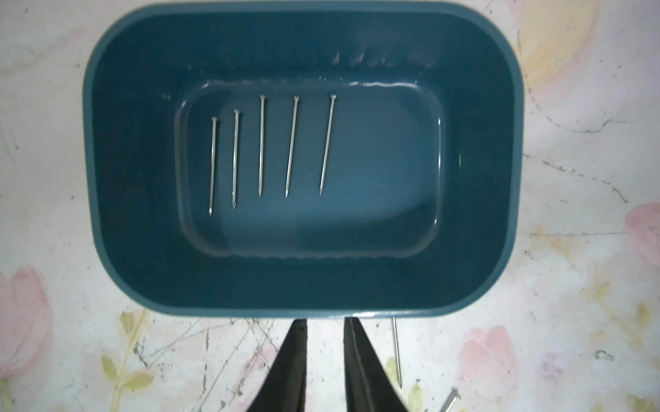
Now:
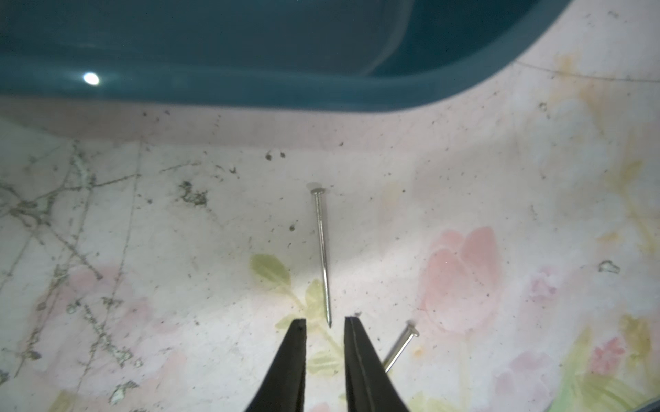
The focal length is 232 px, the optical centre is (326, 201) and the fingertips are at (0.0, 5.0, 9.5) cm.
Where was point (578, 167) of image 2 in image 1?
[560, 287]
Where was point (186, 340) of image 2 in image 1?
[316, 390]
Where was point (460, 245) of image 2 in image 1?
[483, 337]
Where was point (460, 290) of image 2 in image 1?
[487, 367]
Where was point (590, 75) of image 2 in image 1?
[556, 234]
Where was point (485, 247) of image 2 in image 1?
[502, 339]
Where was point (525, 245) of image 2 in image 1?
[531, 338]
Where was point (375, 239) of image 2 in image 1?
[426, 332]
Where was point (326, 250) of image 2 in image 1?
[397, 339]
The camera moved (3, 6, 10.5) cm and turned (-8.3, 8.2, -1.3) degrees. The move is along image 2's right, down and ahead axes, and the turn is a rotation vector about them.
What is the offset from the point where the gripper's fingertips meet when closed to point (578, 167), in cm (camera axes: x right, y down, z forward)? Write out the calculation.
In image 1: (560, 287)
Lens distortion: small
With the camera's turn undone = (560, 287) rotated by (8.3, -8.2, 1.3) degrees = (493, 247)
Shift in x = 493 - 578 = -85 px
Pixels from centre = 493 - 326 = 167 px
Depth = (focal length × move right - pixels from centre × move ahead) / shift = (232 × 3 - 167 × 10.5) / (-85) = (696 - 1753.5) / (-85) = -1057.5 / (-85) = 12.4 cm
Right of the camera = (x - centre x) × depth / focal length = (578 - 326) × 12.4 / 232 = 13.5 cm
Down from the camera = (y - centre y) × depth / focal length = (167 - 201) × 12.4 / 232 = -1.8 cm
From the fingertips = (right, down, depth) - fingertips = (13.5, -1.8, 12.4) - (0.0, 5.0, 9.5) = (13.5, -6.8, 2.9) cm
Between the fingers? no
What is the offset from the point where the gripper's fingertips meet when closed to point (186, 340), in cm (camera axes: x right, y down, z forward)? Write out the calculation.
In image 1: (316, 390)
Lens distortion: small
With the camera's turn undone = (316, 390) rotated by (8.3, -8.2, 1.3) degrees = (281, 342)
Shift in x = 281 - 186 = 95 px
Pixels from centre = 281 - 326 = -45 px
Depth = (focal length × move right - pixels from centre × move ahead) / shift = (232 × 3 - (-45) × 10.5) / 95 = (696 - (-472.5)) / 95 = 1168.5 / 95 = 12.3 cm
Right of the camera ≈ -7.5 cm
Down from the camera ≈ 6.9 cm
From the fingertips = (right, down, depth) - fingertips = (-7.5, 6.9, 12.3) - (0.0, 5.0, 9.5) = (-7.5, 1.9, 2.8) cm
Between the fingers? no
